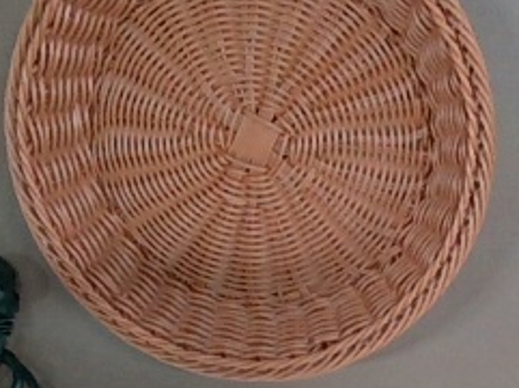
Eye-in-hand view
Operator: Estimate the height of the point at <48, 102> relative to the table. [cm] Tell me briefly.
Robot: Its height is 3.6 cm.
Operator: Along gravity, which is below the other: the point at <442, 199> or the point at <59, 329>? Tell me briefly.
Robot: The point at <59, 329> is lower.
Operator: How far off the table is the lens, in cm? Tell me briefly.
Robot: It's 55.0 cm up.
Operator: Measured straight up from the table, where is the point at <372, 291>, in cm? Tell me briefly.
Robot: Its height is 3.0 cm.
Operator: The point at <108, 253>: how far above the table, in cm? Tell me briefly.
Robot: Its height is 3.0 cm.
